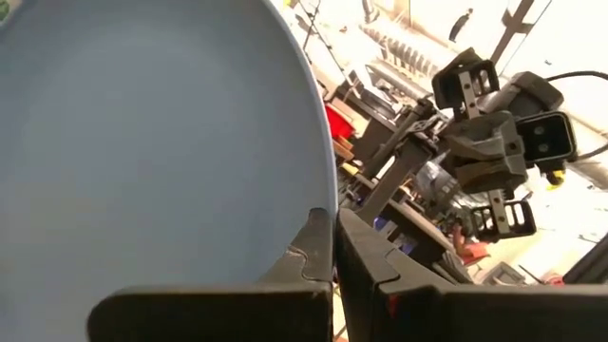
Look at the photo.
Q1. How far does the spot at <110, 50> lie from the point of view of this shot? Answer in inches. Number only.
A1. 5.3

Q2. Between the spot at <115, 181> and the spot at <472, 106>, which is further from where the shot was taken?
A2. spot at <472, 106>

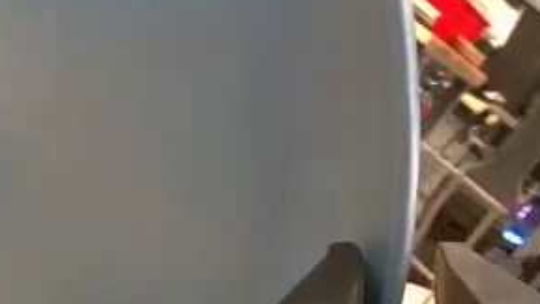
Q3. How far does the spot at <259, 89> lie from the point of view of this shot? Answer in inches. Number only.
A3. 5.2

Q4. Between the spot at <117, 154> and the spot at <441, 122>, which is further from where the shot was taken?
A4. spot at <441, 122>

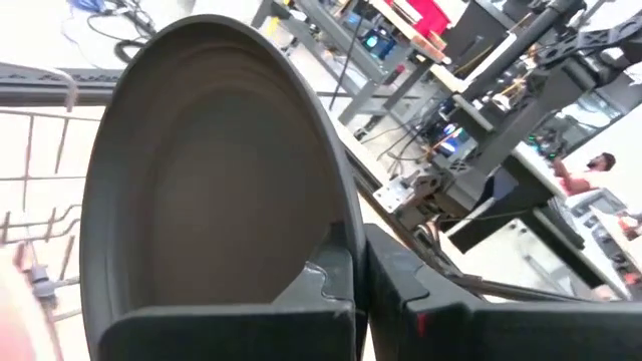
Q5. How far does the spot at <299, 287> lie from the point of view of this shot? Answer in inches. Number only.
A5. 2.5

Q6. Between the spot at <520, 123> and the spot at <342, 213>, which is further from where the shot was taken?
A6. spot at <520, 123>

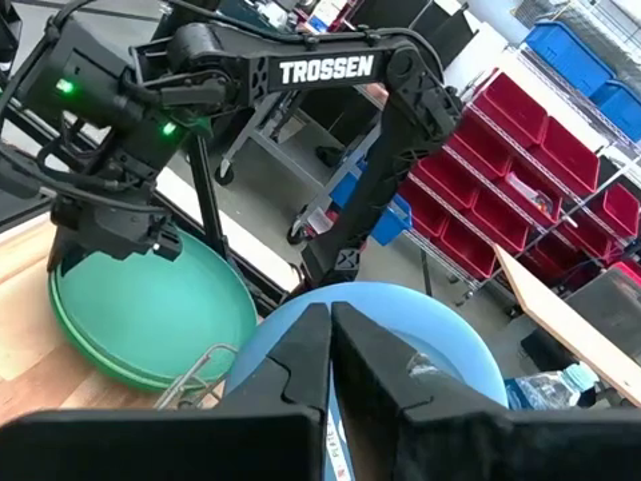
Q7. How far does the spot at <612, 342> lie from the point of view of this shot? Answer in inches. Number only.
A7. 113.8

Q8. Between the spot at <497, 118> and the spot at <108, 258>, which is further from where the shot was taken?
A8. spot at <497, 118>

